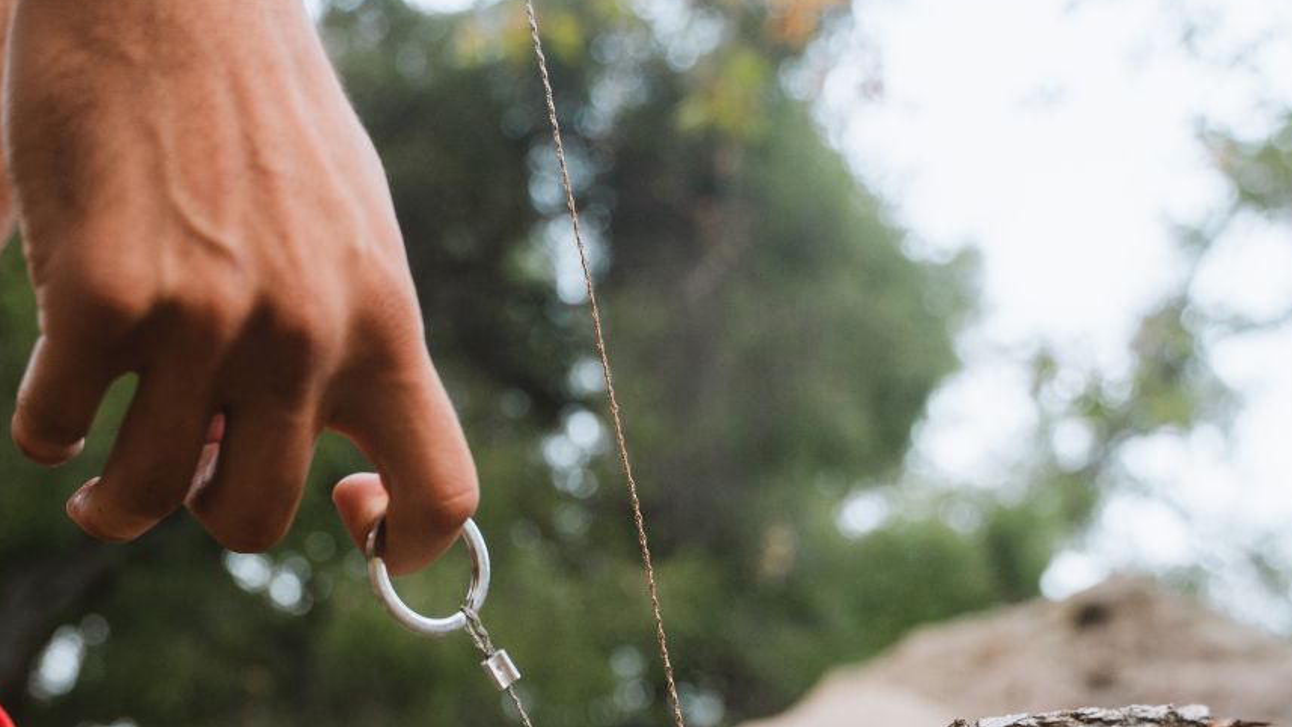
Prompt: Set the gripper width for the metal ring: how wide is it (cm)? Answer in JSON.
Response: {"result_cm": 2.9}

